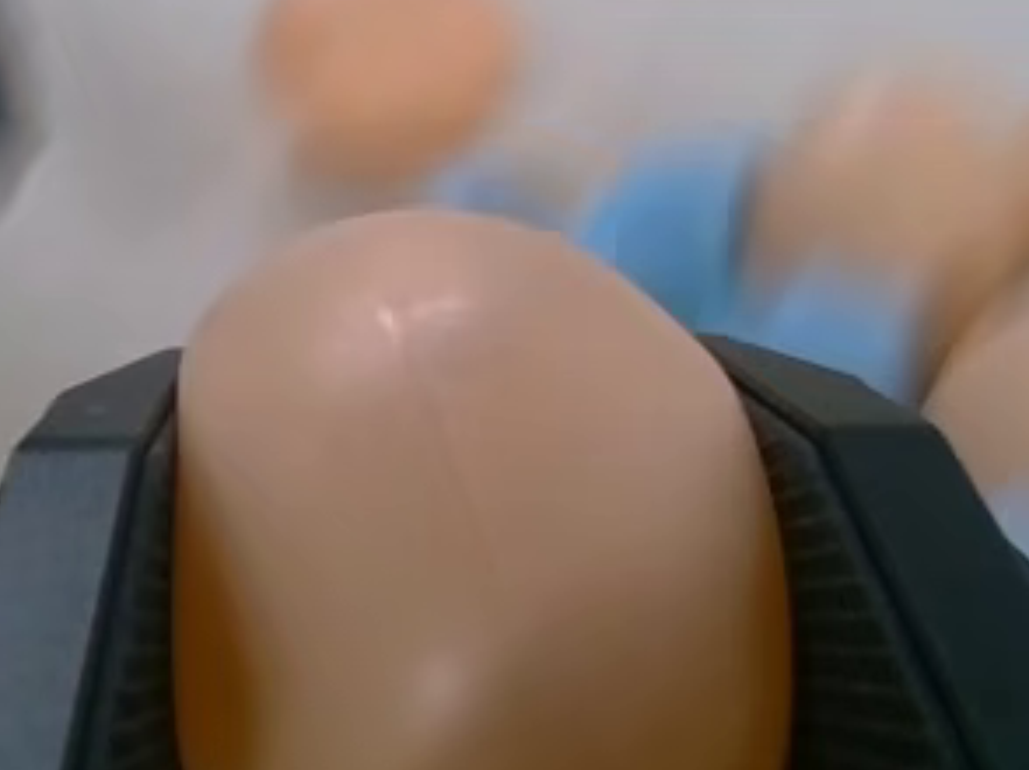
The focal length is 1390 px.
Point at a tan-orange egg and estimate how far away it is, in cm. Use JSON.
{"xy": [481, 600], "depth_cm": 7.0}
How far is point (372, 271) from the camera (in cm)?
8.3
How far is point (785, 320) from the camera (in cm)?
19.6
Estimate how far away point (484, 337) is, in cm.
7.9
